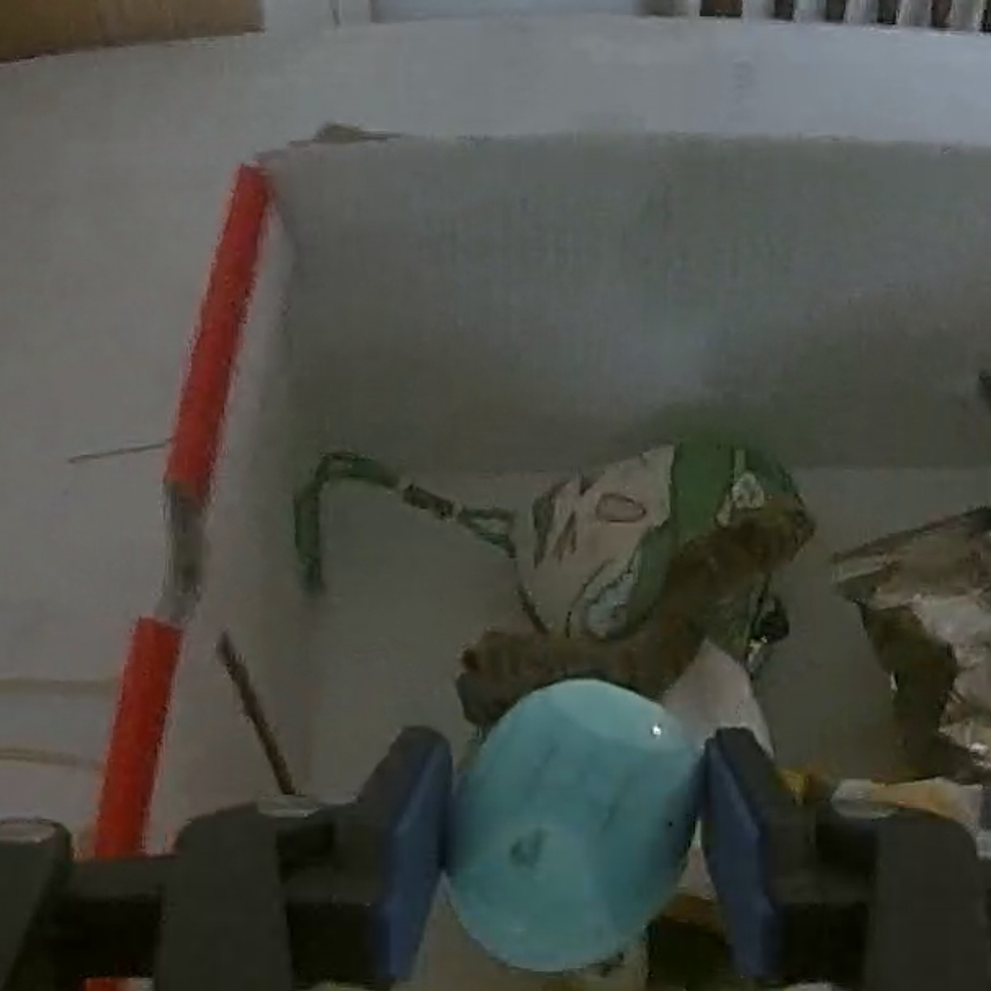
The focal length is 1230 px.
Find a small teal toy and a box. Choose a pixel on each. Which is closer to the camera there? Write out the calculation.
Small teal toy: at (578, 805), depth ≈ 13.9 cm
Box: at (496, 319), depth ≈ 29.6 cm
Comparison: 13.9 < 29.6
Closer: small teal toy
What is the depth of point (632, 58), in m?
0.486
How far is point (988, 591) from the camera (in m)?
0.260
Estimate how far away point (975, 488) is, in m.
0.341
